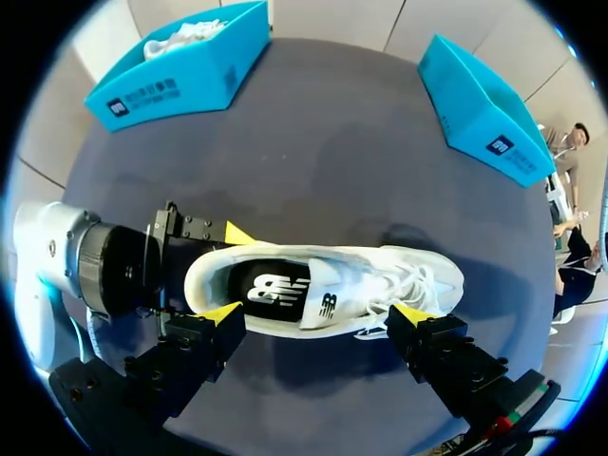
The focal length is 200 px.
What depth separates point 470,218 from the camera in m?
0.27

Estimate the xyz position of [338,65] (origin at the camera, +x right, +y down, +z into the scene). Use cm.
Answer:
(4.7, -36.7, 31.8)

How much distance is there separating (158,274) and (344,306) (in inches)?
6.24

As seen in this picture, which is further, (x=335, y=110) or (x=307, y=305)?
(x=335, y=110)

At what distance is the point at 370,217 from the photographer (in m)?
0.25

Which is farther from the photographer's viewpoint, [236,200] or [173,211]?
[236,200]

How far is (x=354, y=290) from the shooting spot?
0.451ft

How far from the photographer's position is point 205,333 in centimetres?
6.2

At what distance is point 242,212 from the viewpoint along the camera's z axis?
0.24 metres

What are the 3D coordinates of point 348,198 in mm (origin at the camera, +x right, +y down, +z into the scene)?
(40, -46, 254)

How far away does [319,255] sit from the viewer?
0.13 m

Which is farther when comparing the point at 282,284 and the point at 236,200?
the point at 236,200

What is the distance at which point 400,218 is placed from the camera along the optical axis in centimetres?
25.7

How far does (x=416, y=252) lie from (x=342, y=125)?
217 millimetres

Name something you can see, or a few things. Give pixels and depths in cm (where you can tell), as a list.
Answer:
- laces [403, 282]
- tongue [323, 302]: 12.5 cm
- insole [268, 290]: 18.3 cm

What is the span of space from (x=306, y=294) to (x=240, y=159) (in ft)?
0.65

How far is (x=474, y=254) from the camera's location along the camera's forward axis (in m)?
0.26

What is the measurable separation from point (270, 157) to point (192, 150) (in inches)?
5.14
